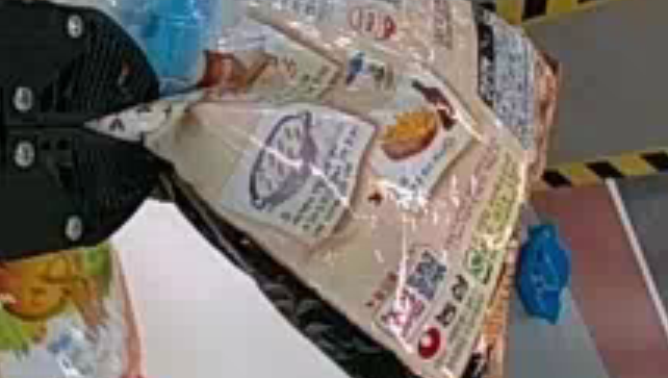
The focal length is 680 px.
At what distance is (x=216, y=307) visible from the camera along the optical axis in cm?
44.8

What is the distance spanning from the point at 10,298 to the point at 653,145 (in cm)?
219.5

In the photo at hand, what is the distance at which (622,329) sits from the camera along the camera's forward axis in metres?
3.090

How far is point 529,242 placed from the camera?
2.344 m

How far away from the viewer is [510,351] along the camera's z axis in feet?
7.316

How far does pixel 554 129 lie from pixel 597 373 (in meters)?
1.132

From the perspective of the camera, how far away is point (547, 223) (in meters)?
2.457

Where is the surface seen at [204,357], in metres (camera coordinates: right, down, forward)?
(-0.079, 0.103, 0.435)

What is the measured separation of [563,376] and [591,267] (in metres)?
0.547

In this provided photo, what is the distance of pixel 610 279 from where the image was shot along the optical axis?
303.6 cm

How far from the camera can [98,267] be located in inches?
12.17

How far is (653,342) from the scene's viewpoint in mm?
3422

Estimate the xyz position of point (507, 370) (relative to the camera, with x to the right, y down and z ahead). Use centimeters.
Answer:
(55.5, 57.4, 220.0)

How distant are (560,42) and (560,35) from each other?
0.020 meters

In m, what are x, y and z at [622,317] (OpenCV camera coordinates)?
(1.327, 0.585, 3.109)

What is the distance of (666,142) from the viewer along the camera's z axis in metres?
2.106
